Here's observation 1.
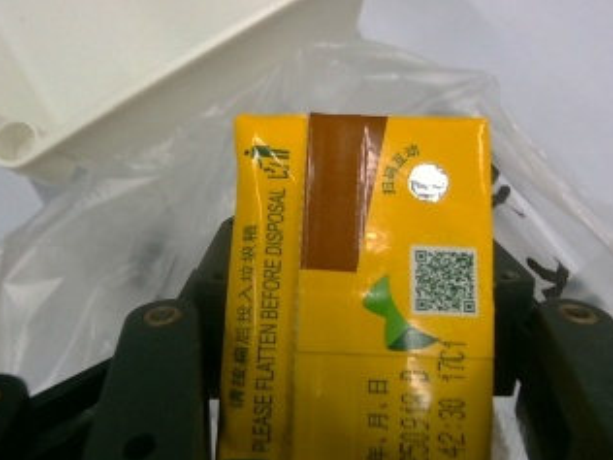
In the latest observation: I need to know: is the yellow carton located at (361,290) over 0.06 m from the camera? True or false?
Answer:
true
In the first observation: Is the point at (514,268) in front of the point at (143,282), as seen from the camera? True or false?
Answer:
true
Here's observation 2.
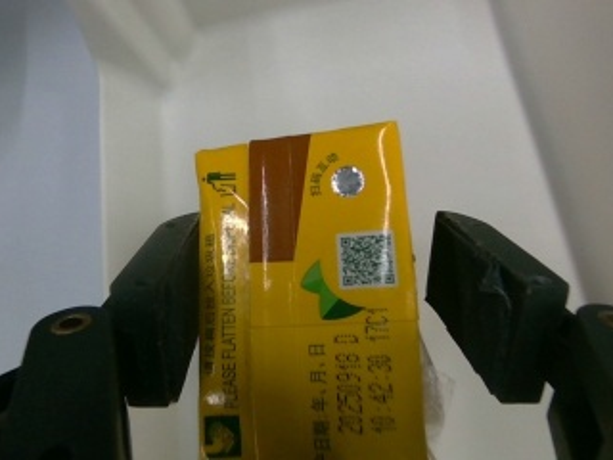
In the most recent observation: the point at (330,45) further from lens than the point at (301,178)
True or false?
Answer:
true
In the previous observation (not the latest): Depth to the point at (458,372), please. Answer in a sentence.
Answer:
The distance between the lens and the point at (458,372) is 0.068 m.
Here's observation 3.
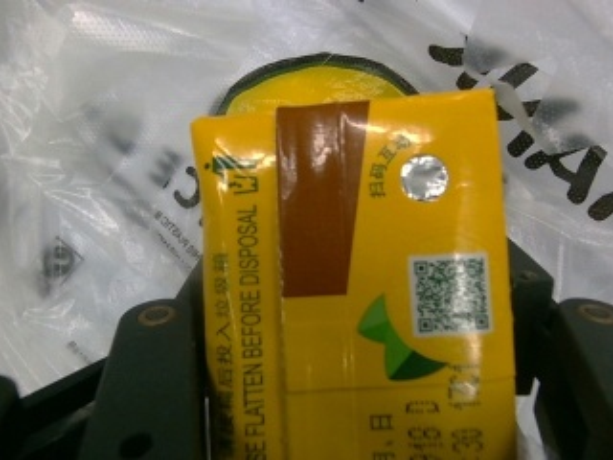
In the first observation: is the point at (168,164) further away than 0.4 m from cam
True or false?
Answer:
false
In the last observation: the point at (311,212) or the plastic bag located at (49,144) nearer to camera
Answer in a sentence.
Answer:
For the point at (311,212) versus the plastic bag located at (49,144), closer to the camera is the point at (311,212).
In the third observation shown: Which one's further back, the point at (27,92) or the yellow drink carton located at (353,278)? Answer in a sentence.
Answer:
Given the point at (27,92) and the yellow drink carton located at (353,278), the farther one from the lens is the point at (27,92).
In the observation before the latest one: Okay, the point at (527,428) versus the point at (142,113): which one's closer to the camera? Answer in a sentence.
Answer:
Of the point at (527,428) and the point at (142,113), the camera is closer to the point at (527,428).
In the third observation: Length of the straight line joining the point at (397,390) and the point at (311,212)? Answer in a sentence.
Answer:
The real-world distance between the point at (397,390) and the point at (311,212) is approximately 0.032 m.
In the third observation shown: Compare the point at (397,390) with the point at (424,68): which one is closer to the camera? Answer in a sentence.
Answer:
From the camera's viewpoint, the closer of the point at (397,390) and the point at (424,68) is the point at (397,390).
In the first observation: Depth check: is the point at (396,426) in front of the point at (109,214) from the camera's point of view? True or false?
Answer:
true
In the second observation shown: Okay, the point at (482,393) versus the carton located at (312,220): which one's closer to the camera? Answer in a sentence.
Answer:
For the point at (482,393) versus the carton located at (312,220), closer to the camera is the carton located at (312,220).
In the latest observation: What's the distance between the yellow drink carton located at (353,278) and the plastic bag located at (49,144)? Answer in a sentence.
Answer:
Between the yellow drink carton located at (353,278) and the plastic bag located at (49,144), the distance is 0.144 m.
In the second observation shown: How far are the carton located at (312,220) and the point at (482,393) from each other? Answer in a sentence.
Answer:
Measured point to point, the carton located at (312,220) and the point at (482,393) are 0.127 m apart.
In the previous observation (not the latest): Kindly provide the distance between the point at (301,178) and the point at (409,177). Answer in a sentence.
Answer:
The distance from the point at (301,178) to the point at (409,177) is 0.121 m.
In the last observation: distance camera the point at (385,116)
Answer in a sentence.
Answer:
The distance between the lens and the point at (385,116) is 0.068 m.
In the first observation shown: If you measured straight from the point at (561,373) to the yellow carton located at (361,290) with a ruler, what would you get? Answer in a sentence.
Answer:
The distance from the point at (561,373) to the yellow carton located at (361,290) is 0.032 m.
